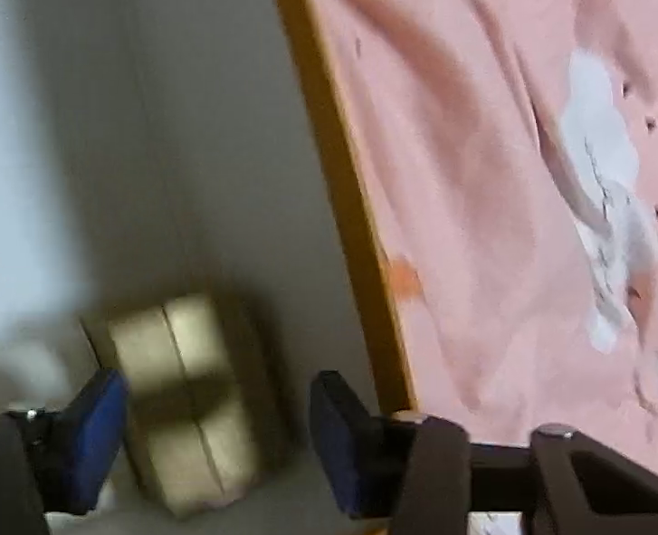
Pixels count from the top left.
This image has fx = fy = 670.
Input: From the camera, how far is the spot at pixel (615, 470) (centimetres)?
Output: around 8.2 centimetres
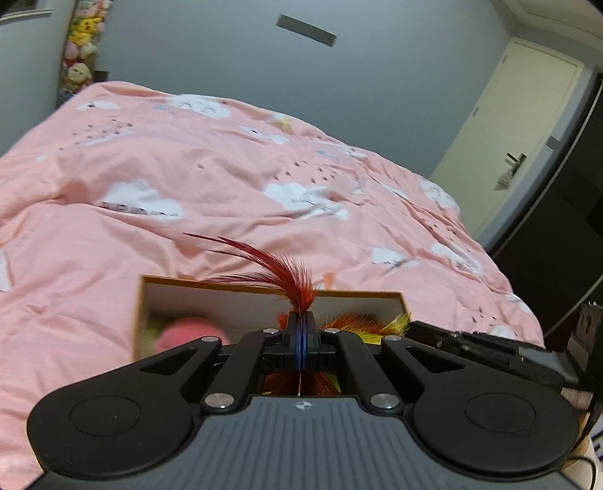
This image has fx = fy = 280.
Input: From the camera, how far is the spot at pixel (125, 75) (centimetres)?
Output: around 137.8 centimetres
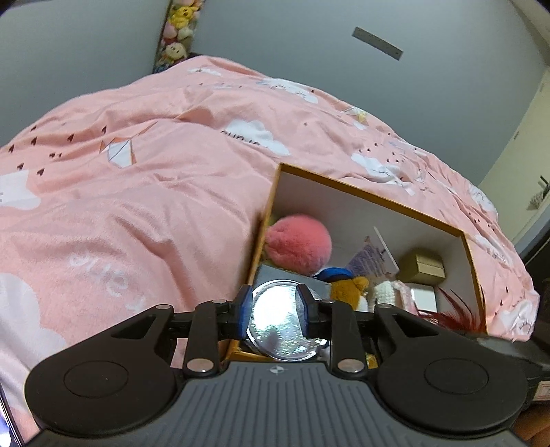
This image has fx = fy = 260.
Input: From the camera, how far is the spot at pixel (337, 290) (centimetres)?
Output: around 26.2 centimetres
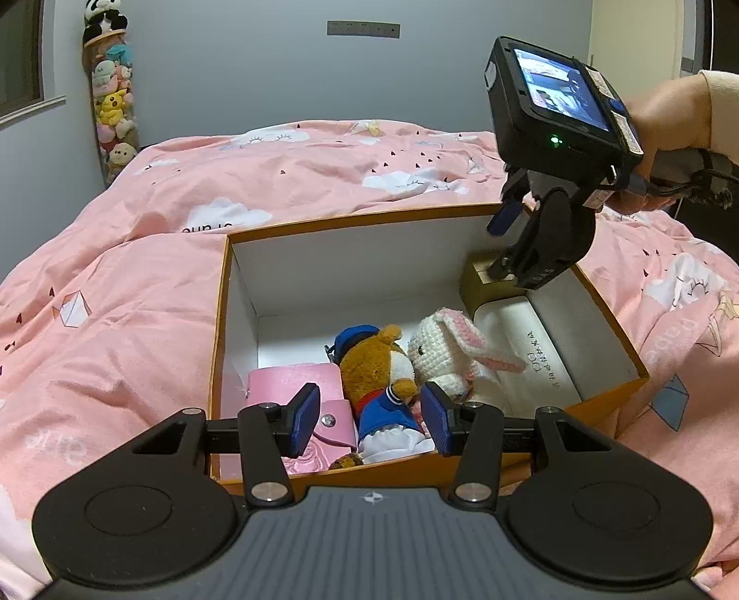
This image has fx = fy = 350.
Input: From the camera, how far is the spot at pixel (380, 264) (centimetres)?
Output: around 34.8 centimetres
